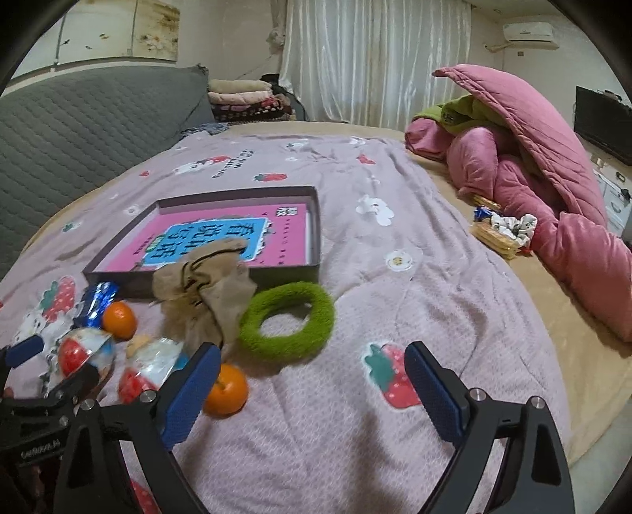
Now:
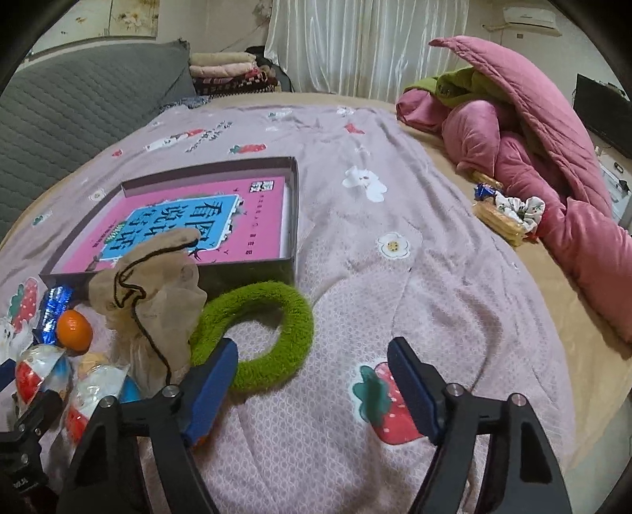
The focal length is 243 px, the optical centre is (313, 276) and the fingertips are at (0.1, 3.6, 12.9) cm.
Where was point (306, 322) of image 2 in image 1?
[329, 310]
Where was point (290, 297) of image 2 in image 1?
[317, 292]
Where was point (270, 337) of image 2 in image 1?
[300, 325]
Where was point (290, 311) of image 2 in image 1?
[317, 302]
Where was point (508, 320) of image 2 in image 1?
[495, 317]
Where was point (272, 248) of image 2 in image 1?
[300, 260]
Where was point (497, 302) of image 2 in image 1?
[485, 303]
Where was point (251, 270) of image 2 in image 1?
[285, 274]
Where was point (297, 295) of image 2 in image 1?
[322, 291]
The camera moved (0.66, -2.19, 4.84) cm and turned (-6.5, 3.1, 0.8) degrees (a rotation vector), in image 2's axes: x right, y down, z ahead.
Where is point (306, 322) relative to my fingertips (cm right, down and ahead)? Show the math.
In image 1: (329, 310)
Lens distortion: small
With the camera's turn undone = (329, 310) rotated by (6.5, -3.1, -0.8) degrees = (316, 282)
Disparity in y = 282 - 322 = -40 px
Pixels from centre = 282 - 276 = 6 px
Depth = (focal length * move down - pixels from centre * move ahead) / disparity = (243 * (-2.19) - 6 * 4.84) / (-40) = (-532.17 - 29.04) / (-40) = -561.21 / (-40) = 14.0 cm
Right of the camera = (x - centre x) * depth / focal length = (306 - 313) * 14.0 / 243 = -0.4 cm
Down from the camera = (y - centre y) * depth / focal length = (322 - 276) * 14.0 / 243 = 2.7 cm
From the fingertips = (right, down, depth) - fingertips = (-0.4, 2.7, 14.0) - (0.1, 3.6, 12.9) = (-0.5, -0.9, 1.1) cm
Would the fingertips close on that exact spot? maybe
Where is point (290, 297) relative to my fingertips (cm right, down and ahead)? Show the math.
In image 1: (317, 292)
Lens distortion: small
With the camera's turn undone = (317, 292) rotated by (6.5, -3.1, -0.8) degrees = (304, 264)
Disparity in y = 264 - 297 = -33 px
Pixels from centre = 264 - 276 = -12 px
Depth = (focal length * move down - pixels from centre * move ahead) / disparity = (243 * (-2.19) - (-12) * 4.84) / (-33) = (-532.17 - (-58.08)) / (-33) = -474.09 / (-33) = 14.4 cm
Right of the camera = (x - centre x) * depth / focal length = (290 - 313) * 14.4 / 243 = -1.4 cm
Down from the camera = (y - centre y) * depth / focal length = (297 - 276) * 14.4 / 243 = 1.2 cm
From the fingertips = (right, down, depth) - fingertips = (-1.4, 1.2, 14.4) - (0.1, 3.6, 12.9) = (-1.5, -2.4, 1.5) cm
Would the fingertips close on that exact spot? no
